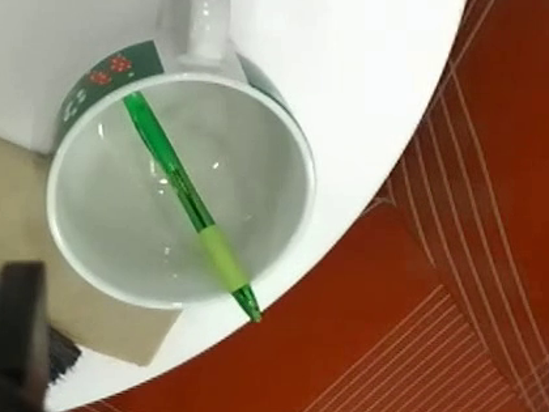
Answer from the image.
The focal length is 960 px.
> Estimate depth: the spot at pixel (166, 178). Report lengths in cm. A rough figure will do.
49
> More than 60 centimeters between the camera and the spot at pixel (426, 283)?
Yes
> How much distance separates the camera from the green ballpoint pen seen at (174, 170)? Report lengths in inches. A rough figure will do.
18
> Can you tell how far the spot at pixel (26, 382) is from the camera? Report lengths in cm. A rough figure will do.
12
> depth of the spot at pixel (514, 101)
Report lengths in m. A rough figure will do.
0.86
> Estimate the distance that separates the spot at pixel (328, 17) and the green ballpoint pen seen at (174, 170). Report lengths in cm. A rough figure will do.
11
